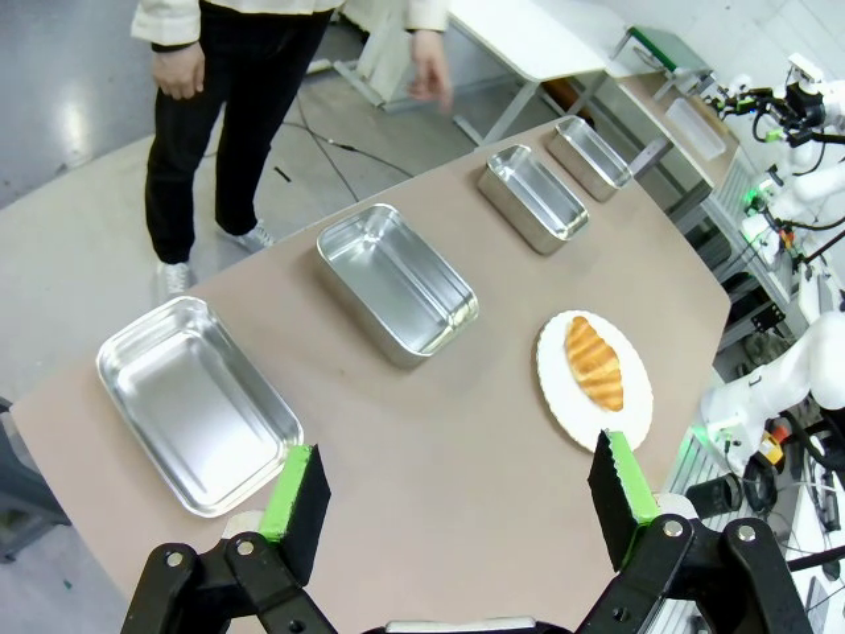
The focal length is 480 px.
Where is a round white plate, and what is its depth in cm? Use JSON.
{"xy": [549, 383], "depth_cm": 62.7}
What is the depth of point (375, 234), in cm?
60.4
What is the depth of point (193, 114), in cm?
82.6
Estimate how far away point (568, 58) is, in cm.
141.1
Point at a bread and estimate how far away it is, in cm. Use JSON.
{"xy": [593, 362], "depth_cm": 64.4}
